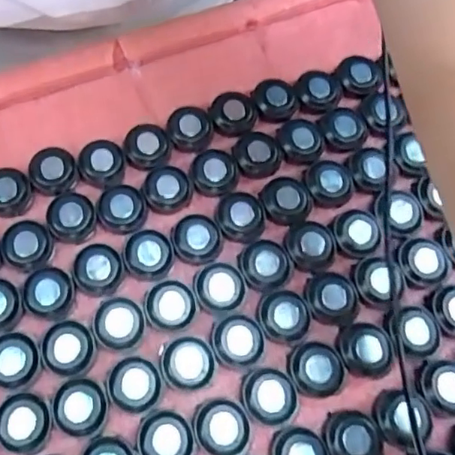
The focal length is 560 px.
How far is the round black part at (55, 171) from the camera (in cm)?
34.9
